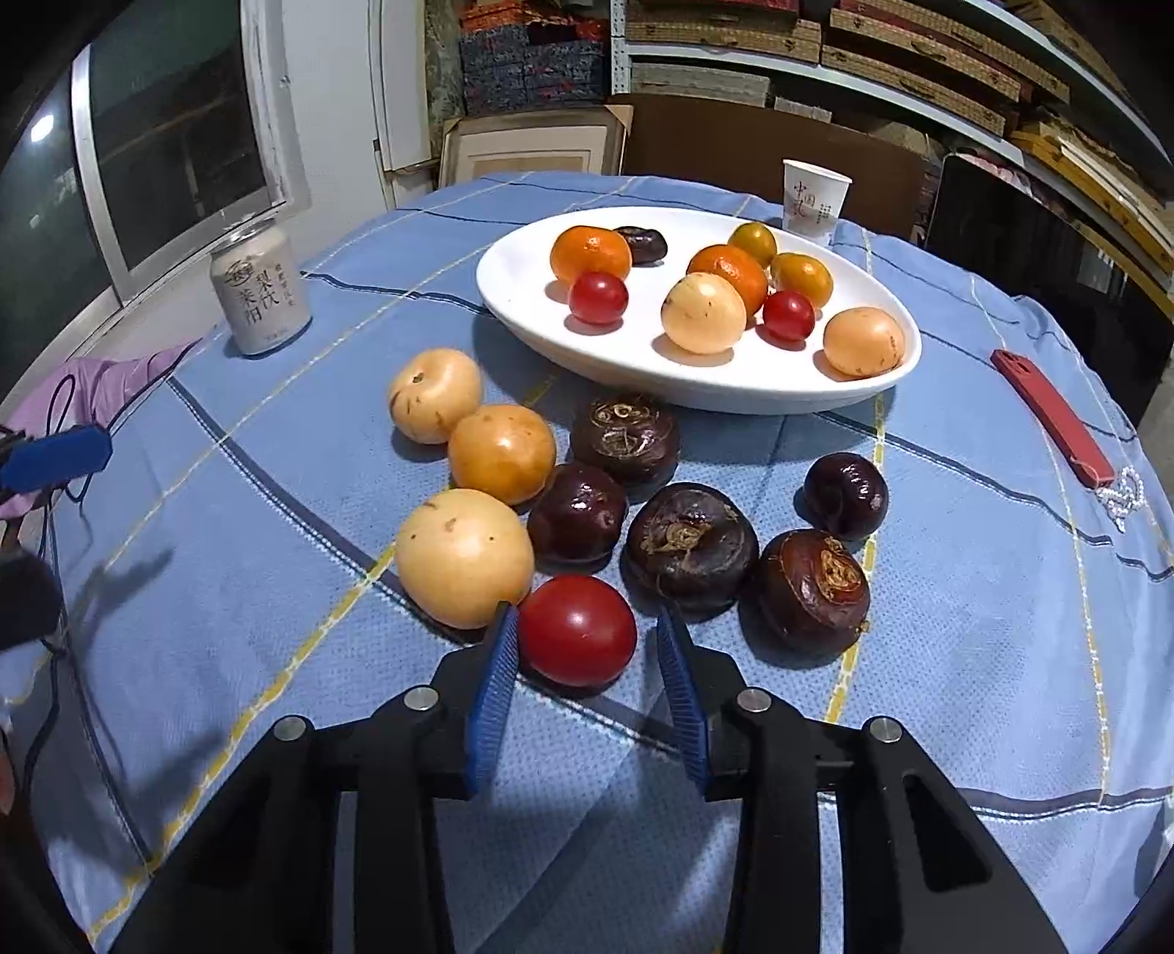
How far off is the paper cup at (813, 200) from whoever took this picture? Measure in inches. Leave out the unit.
13.0

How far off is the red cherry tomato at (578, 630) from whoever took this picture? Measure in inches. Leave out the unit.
4.3

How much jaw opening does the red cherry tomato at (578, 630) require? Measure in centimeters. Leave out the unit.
3.2

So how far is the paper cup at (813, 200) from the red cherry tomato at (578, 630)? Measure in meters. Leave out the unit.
0.451

